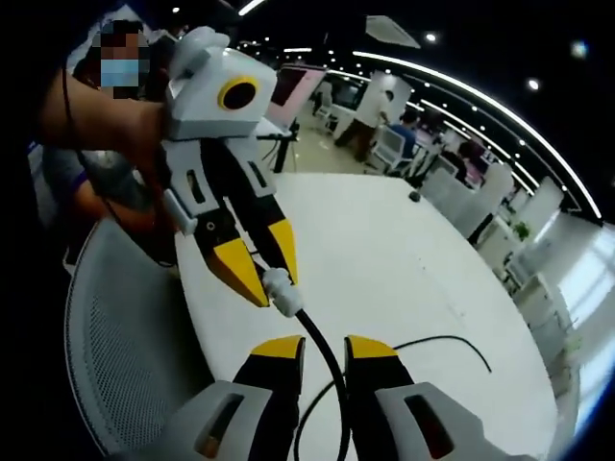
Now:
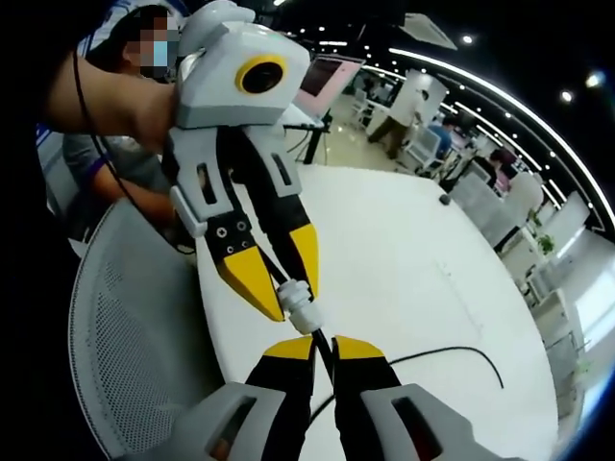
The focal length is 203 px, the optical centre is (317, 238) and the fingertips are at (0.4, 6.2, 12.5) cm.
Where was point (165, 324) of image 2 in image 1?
[151, 333]
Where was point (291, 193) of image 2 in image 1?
[267, 194]
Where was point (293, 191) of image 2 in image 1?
[269, 192]
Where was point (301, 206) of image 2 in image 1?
[276, 204]
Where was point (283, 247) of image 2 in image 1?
[263, 241]
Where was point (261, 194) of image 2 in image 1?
[241, 196]
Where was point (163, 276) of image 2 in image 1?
[147, 288]
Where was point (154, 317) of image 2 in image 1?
[141, 327]
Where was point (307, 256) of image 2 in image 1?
[285, 247]
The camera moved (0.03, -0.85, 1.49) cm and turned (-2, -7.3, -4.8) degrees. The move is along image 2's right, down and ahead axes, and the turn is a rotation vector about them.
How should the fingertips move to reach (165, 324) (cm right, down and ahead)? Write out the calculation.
Same point in image 1: (151, 333)
Lens distortion: too large to triangulate
Estimated depth ≈ 21.0 cm
Right of the camera ≈ -21.5 cm
Down from the camera ≈ 12.2 cm
From the fingertips = (right, down, depth) − fingertips = (-21.5, 12.2, 21.0) − (0.4, 6.2, 12.5) = (-21.9, 6.0, 8.5) cm
Is that point where the fingertips would close? no
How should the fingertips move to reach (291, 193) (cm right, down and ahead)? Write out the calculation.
Same point in image 1: (267, 194)
Lens distortion: small
With the camera's turn undone = (267, 194) rotated by (2, 7.3, 4.8) degrees = (297, 185)
Disparity in y = 185 − 193 = -8 px, too small to triangulate
Estimated depth ≈ 13.3 cm
Right of the camera = (x − centre x) × depth / focal length = (291 − 317) × 13.3 / 203 = -1.7 cm
Down from the camera = (y − centre y) × depth / focal length = (193 − 238) × 13.3 / 203 = -2.9 cm
From the fingertips = (right, down, depth) − fingertips = (-1.7, -2.9, 13.3) − (0.4, 6.2, 12.5) = (-2.1, -9.1, 0.8) cm
Is that point where the fingertips would close? no
